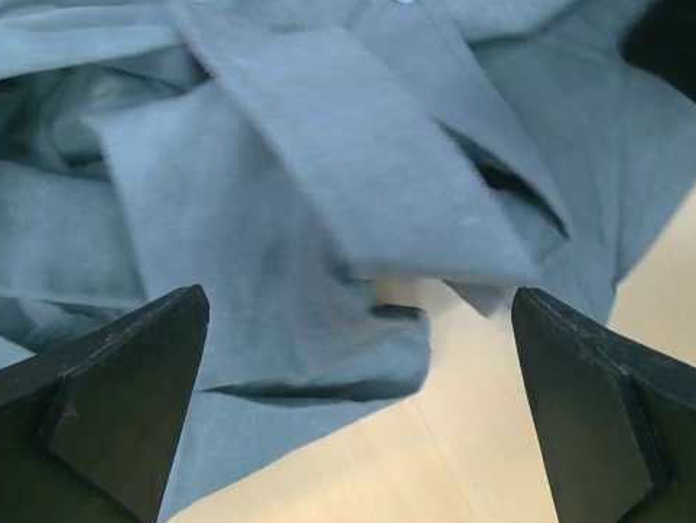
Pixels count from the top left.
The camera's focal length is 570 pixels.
<question>Need depth of the spot at (x=679, y=166) from the camera. I need it in centimeters. Roughly is fine. Digits only.</question>
<answer>25</answer>
<question>Is the distance from the camera to the spot at (x=12, y=266) smaller than the distance from the camera to the spot at (x=660, y=372)?</question>
<answer>no</answer>
<question>Which one's further back, the spot at (x=38, y=335) or the spot at (x=87, y=424)?</question>
<answer>spot at (x=38, y=335)</answer>
<question>How far away does the spot at (x=602, y=38) sit from the point where this was shot, in centimeters? Roughly is fine. Digits only.</question>
<answer>23</answer>
